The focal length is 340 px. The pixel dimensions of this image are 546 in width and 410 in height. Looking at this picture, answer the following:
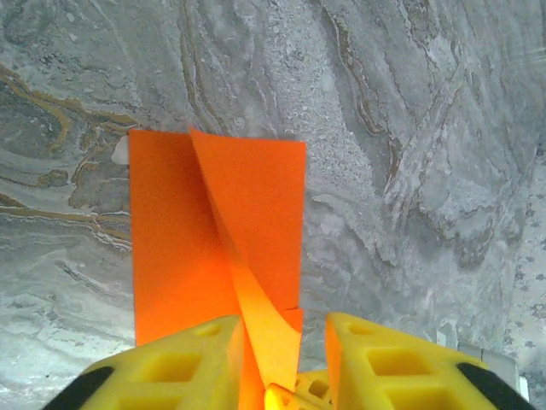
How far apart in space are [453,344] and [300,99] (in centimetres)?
34.6

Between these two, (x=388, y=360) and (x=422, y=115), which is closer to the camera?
(x=388, y=360)

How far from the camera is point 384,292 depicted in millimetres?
278

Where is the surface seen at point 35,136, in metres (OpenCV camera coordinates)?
(-0.087, -0.025, 0.120)

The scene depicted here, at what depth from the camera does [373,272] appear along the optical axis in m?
0.27

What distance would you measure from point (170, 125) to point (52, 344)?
10.1cm

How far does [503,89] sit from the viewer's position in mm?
416

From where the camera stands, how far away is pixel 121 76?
136 millimetres

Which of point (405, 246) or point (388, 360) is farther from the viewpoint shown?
point (405, 246)

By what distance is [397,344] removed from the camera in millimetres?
71

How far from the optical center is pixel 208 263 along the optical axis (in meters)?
0.17

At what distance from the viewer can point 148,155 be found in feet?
0.48

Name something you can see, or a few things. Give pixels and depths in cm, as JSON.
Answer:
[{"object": "paper", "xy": [257, 196], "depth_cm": 18.4}]

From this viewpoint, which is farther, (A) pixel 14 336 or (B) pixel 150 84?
(B) pixel 150 84

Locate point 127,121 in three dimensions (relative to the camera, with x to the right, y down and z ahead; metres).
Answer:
(-0.063, -0.035, 0.139)

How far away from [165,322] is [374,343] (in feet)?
0.38

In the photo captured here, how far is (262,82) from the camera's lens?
0.18 metres
